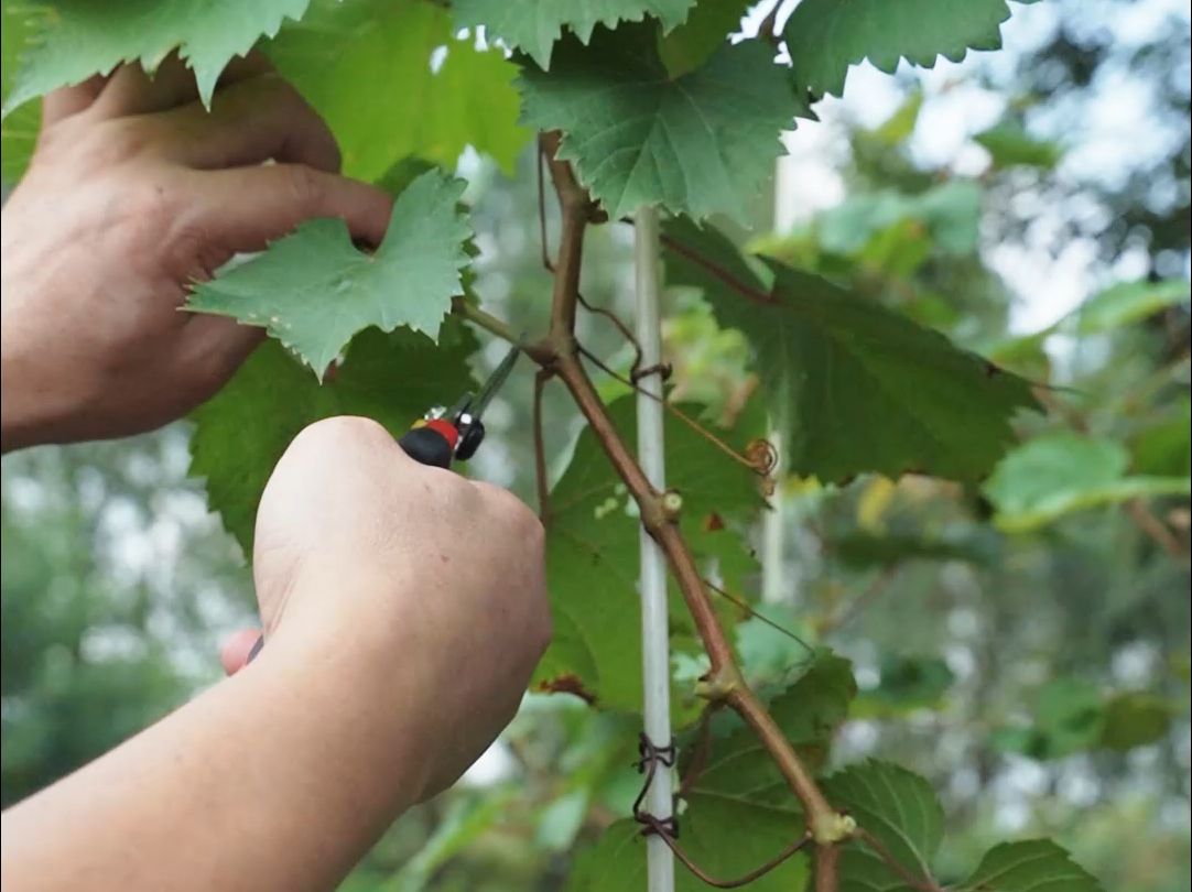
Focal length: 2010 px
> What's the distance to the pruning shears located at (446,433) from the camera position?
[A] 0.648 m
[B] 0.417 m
[A]
